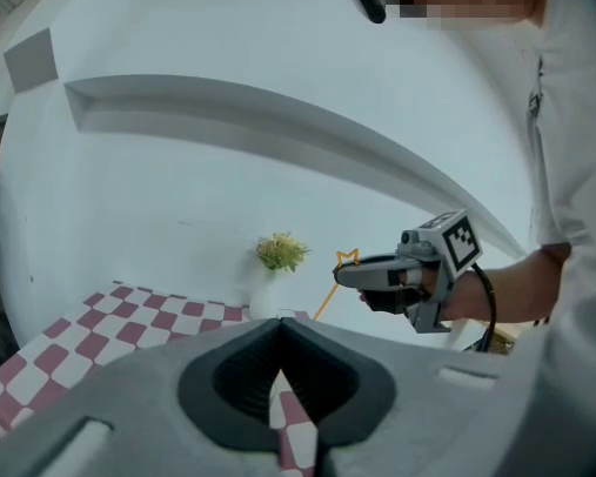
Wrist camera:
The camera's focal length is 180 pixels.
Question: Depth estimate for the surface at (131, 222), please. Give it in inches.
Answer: About 19.0in from the camera.

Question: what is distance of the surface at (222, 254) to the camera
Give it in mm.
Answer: 605mm.

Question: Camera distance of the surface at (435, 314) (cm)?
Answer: I'd say 20.1cm.

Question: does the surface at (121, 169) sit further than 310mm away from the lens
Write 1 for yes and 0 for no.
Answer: 1

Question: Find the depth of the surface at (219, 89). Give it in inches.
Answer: That's 16.1in.

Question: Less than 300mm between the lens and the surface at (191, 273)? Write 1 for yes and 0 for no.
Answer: 0

